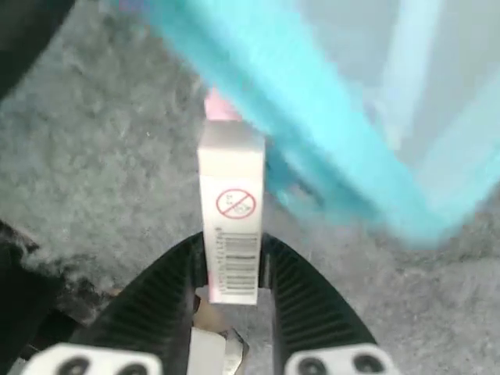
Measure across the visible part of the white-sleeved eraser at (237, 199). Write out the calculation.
True size ≈ 1.8 cm
Endpoints: (201, 199), (262, 199)
Size in the image = 262 - 201 = 61 px
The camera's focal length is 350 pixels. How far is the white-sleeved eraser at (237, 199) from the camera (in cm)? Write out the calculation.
Depth = focal length * true size / size in the image = 350 * 1.8 / 61 = 10.3 cm
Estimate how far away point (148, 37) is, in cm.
16.6
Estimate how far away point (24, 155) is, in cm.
20.1
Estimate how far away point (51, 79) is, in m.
0.178
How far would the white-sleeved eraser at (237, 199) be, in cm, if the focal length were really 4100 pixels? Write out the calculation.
Depth = focal length * true size / size in the image = 4100 * 1.8 / 61 = 121.0 cm
